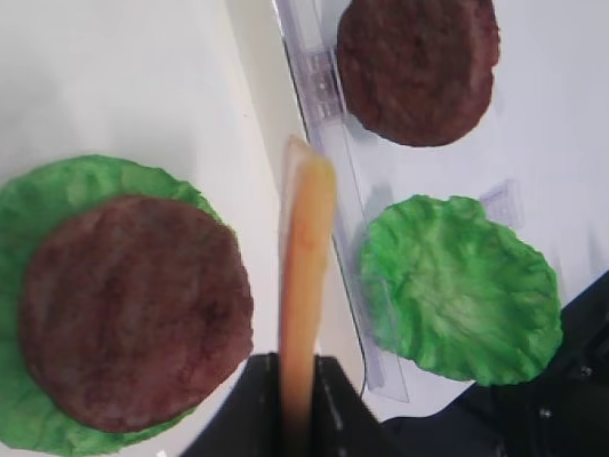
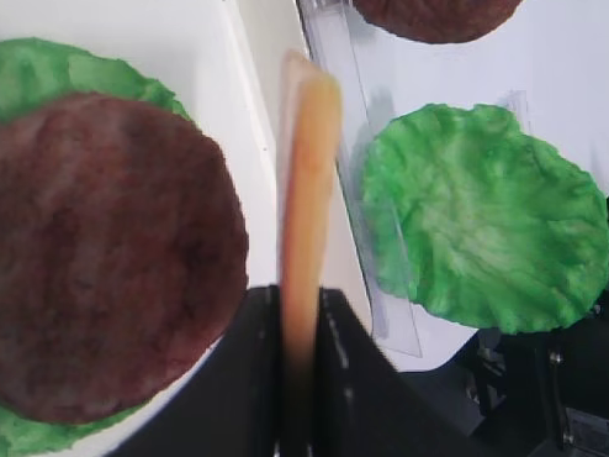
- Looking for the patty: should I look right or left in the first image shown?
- Left
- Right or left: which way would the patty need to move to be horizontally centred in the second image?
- Right
